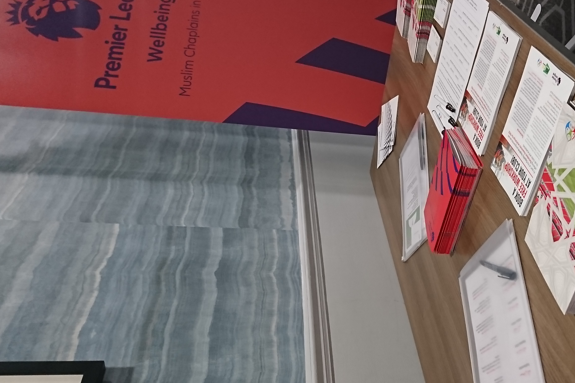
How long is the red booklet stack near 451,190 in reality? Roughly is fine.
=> 8 in
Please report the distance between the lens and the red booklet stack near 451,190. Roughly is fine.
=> 43 in
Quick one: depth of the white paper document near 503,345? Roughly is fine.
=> 39 in
